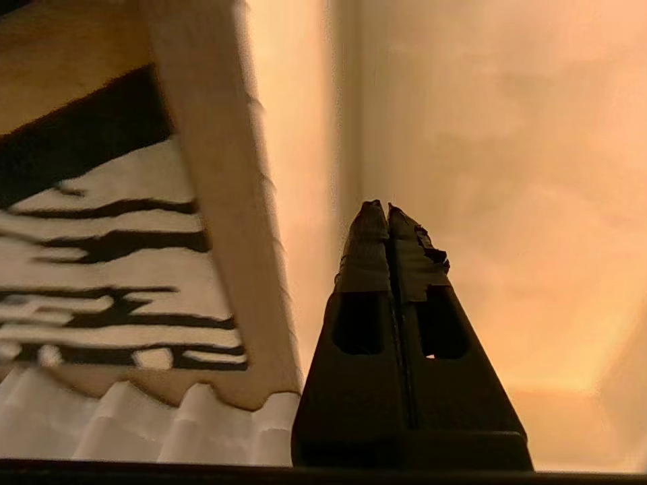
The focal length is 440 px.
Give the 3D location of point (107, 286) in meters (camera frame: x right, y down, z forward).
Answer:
(-0.364, 0.075, 0.748)

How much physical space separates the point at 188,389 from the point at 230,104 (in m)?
0.644

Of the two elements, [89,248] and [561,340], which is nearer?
[561,340]

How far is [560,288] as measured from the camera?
11.29 inches

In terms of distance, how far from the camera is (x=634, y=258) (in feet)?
0.863

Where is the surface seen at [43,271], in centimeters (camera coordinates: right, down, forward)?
(-46.5, 4.8, 73.8)

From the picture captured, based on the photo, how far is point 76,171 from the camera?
60.7 cm

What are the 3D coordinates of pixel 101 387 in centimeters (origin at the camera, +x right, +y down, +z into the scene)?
(-48.2, 31.6, 95.8)

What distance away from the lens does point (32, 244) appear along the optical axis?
2.303 ft

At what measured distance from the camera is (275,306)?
753mm

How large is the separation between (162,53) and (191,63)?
33 millimetres

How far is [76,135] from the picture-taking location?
573 mm

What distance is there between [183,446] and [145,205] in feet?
1.618

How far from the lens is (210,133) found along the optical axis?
557mm

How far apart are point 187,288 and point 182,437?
33.0 centimetres

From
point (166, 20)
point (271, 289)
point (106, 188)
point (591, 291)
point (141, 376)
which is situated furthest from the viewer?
point (141, 376)

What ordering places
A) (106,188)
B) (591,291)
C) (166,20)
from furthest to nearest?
1. (106,188)
2. (166,20)
3. (591,291)

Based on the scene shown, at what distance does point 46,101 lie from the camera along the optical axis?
54.7cm

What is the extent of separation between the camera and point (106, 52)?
0.505 m

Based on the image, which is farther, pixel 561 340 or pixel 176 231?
pixel 176 231

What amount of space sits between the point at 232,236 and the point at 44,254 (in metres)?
0.316

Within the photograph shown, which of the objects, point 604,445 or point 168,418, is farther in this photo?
point 168,418

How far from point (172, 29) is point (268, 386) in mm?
683
